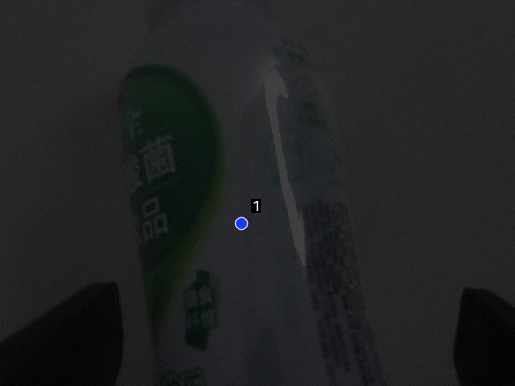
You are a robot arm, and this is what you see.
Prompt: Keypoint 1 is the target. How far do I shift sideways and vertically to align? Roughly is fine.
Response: 1 centimetre left, 3 centimetres up

